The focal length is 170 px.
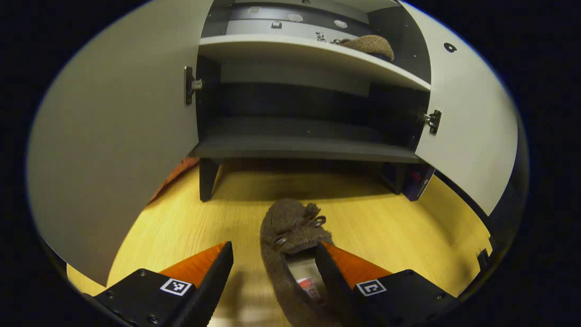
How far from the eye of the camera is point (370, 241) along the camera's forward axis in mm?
231

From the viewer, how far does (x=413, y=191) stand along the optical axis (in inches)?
13.43

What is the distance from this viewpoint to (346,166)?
1.538ft

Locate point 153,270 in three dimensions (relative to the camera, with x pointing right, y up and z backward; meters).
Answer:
(-0.185, -0.163, -0.125)

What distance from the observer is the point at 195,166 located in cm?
39.0

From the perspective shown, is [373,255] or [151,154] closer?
[151,154]

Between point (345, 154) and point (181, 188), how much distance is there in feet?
1.083

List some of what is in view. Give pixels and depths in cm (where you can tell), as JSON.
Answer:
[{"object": "cabinet", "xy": [306, 141], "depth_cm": 28.4}, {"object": "white shelf", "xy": [306, 49]}, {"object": "brown slipper", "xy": [291, 257]}, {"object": "wooden floor", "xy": [190, 220], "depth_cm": 23.1}]

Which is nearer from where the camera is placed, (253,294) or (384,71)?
(253,294)

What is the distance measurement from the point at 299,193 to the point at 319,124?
21.2cm

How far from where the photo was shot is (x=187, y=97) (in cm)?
16.4

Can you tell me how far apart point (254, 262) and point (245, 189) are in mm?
178

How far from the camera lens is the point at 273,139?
0.910 feet

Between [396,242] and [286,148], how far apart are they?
26.9 cm

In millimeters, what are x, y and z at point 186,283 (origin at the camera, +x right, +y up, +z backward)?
(-53, -71, -54)

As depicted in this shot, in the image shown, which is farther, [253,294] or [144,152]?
[253,294]

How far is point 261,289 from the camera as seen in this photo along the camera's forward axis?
14.7cm

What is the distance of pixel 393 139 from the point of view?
40.1 cm
